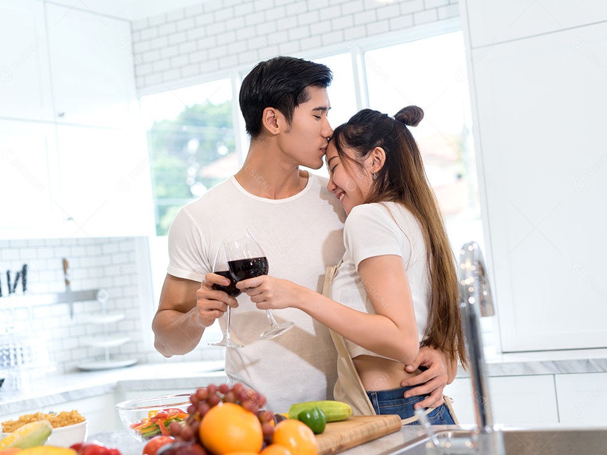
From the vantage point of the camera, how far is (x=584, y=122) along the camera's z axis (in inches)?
120

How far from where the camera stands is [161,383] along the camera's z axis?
11.8 feet

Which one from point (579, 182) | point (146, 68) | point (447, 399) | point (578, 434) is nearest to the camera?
point (578, 434)

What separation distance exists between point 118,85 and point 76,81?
36cm

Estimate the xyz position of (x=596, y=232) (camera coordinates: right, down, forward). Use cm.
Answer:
(128, 2, 304)

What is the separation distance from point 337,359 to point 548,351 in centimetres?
158

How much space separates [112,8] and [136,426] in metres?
3.37

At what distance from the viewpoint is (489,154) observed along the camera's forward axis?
10.5 ft

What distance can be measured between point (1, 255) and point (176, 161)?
1205 mm

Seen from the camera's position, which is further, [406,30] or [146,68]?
[146,68]

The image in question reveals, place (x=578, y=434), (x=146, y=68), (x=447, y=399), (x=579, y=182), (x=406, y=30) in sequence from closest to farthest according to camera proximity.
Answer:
(x=578, y=434), (x=447, y=399), (x=579, y=182), (x=406, y=30), (x=146, y=68)

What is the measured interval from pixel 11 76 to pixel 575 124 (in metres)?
2.83

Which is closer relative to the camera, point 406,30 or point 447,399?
point 447,399

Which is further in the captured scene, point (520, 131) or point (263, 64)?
point (520, 131)

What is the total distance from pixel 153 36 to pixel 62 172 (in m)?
1.16

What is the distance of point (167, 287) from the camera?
2.05 meters

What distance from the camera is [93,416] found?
357 cm

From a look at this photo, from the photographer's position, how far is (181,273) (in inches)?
78.6

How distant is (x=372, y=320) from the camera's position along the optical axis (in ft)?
4.98

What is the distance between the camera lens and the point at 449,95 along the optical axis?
12.3ft

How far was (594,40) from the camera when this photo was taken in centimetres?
303

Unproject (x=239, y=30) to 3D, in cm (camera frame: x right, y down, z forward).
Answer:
(-38, -119, 419)

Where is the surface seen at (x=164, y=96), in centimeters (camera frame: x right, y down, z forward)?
(-91, -86, 454)
